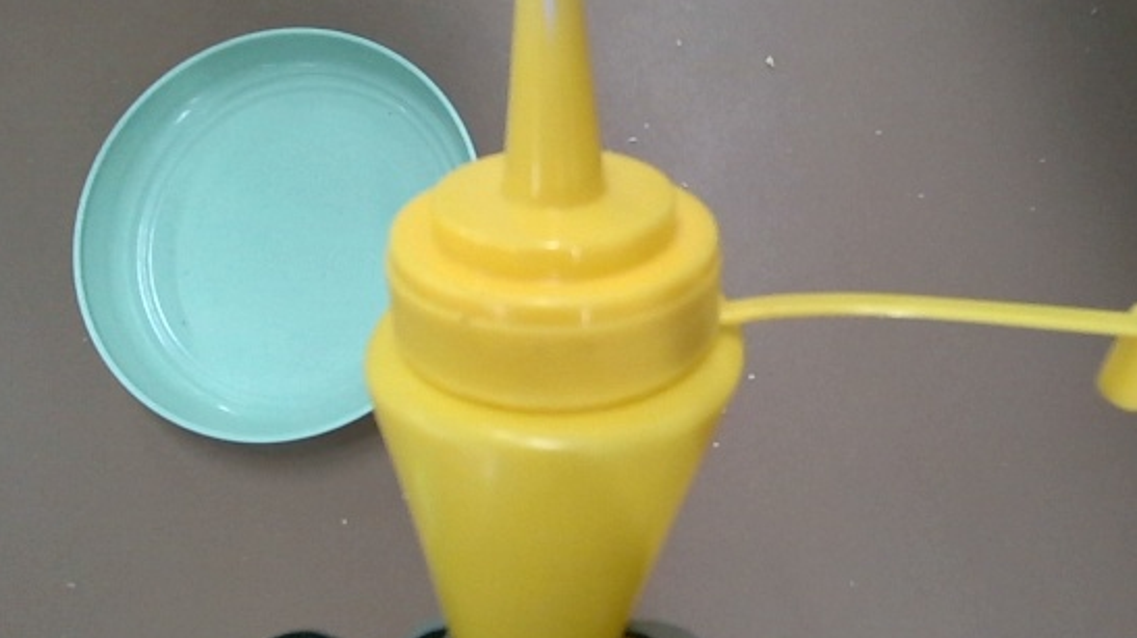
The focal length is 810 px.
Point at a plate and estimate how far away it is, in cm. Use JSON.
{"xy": [244, 192], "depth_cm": 39.9}
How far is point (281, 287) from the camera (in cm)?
38.9
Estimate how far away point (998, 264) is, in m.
0.372
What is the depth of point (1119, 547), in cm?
34.7
